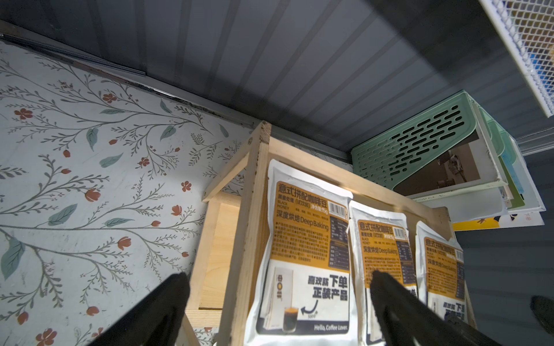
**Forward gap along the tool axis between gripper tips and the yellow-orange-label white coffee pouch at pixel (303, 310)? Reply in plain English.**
In the gripper's forward direction, the gap from the tips to the yellow-orange-label white coffee pouch at pixel (303, 310) measures 1.6 cm.

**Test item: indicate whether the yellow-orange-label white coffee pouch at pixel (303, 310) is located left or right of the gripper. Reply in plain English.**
The yellow-orange-label white coffee pouch at pixel (303, 310) is positioned to the gripper's right.

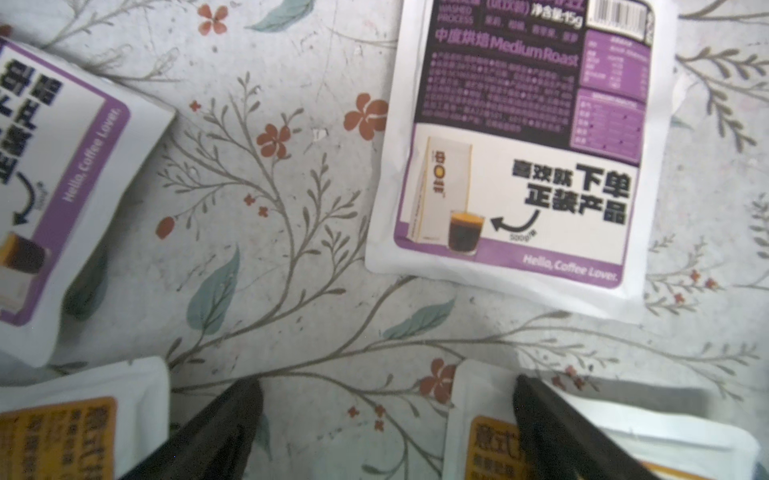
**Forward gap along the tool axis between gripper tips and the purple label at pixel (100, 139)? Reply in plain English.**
In the gripper's forward direction, the gap from the tips to the purple label at pixel (100, 139) measures 3.2 cm.

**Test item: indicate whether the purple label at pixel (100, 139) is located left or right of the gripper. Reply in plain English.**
The purple label at pixel (100, 139) is positioned to the gripper's left.

